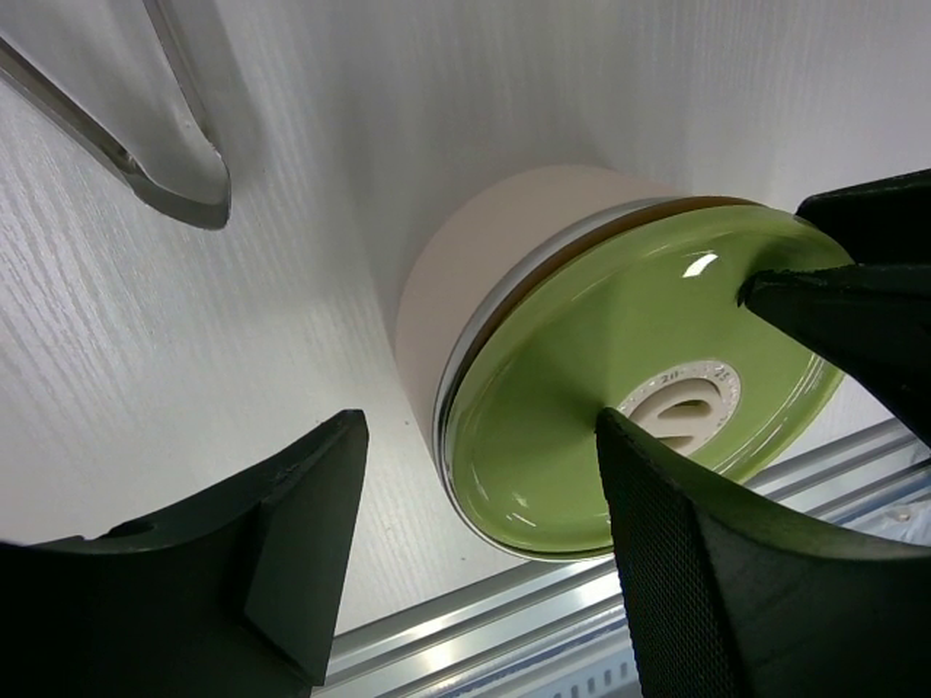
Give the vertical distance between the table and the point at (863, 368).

4.1 inches

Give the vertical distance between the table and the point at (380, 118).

0.0 inches

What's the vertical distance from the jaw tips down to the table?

2.3 inches

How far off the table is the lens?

6.9 inches

